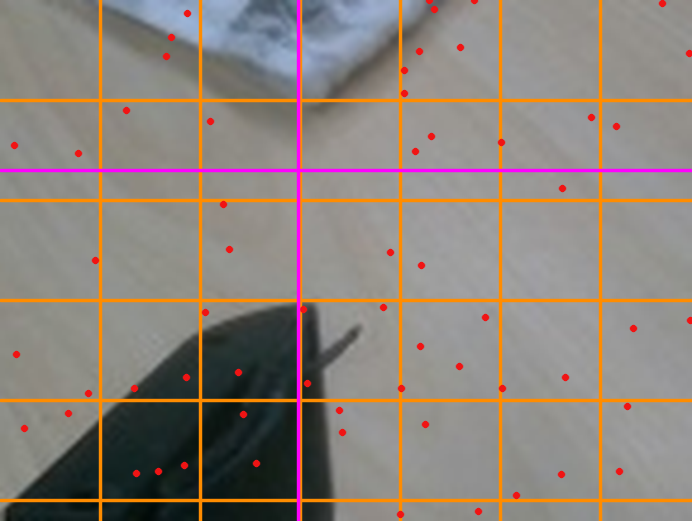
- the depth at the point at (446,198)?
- 6.8 inches
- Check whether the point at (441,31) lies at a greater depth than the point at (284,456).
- yes
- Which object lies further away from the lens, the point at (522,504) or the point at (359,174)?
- the point at (359,174)
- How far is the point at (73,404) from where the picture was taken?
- 6.6 inches
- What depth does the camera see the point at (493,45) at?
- 7.4 inches
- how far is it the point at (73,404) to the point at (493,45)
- 3.6 inches
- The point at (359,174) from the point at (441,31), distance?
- 1.4 inches
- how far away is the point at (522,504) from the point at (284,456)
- 2.5 inches
